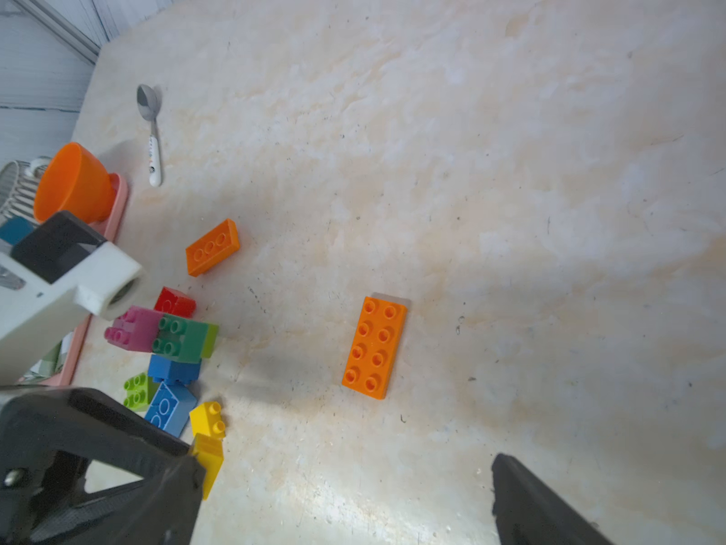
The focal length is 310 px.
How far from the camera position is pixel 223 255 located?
0.300 metres

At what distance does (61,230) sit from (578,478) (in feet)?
0.943

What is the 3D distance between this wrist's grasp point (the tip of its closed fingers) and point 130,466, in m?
0.104

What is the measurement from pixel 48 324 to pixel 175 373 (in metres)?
0.146

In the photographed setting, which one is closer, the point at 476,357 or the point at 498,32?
the point at 476,357

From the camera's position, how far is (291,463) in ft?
0.731

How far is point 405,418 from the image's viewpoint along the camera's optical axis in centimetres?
20.2

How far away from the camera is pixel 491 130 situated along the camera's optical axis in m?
0.235

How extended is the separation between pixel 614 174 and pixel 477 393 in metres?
0.150

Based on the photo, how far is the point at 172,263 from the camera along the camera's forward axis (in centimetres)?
34.1

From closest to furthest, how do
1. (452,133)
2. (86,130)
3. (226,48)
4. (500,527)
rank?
(500,527) → (452,133) → (226,48) → (86,130)

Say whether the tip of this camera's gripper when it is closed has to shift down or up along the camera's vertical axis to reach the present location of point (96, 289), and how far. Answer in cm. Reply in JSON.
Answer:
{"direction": "up", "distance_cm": 4.8}

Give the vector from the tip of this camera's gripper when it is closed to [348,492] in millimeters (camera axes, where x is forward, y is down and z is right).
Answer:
(110, 85, -6)

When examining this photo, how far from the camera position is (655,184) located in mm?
188

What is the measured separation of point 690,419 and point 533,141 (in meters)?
0.170

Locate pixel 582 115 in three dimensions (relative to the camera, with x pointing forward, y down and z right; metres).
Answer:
(0.214, -0.095, 0.143)

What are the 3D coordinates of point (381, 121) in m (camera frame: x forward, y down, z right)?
(0.277, -0.122, 0.016)

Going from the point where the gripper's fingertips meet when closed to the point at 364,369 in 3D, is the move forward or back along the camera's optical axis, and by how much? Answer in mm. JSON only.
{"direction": "forward", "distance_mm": 118}

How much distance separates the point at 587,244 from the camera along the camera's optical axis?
192 mm

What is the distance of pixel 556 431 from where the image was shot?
171 millimetres

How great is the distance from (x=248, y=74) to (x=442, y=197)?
298 millimetres

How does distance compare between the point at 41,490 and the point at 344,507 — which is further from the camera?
the point at 344,507

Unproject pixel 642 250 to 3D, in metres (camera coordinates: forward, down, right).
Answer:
(0.181, -0.011, 0.156)

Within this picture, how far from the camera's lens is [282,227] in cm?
28.9

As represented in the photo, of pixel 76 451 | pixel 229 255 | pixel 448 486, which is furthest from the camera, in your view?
pixel 229 255

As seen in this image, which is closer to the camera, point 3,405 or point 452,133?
point 3,405

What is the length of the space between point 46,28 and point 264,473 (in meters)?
0.856
